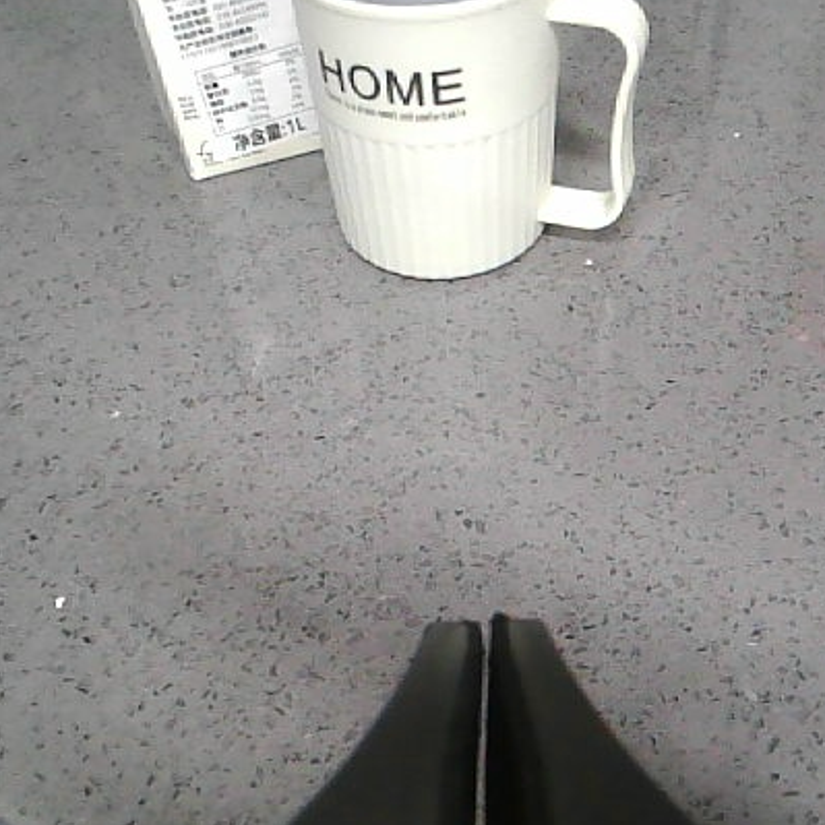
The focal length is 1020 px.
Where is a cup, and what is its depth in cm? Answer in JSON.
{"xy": [431, 69], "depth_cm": 28.2}
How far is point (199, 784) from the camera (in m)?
0.23
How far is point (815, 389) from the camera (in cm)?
30.7
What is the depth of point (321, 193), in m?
0.38
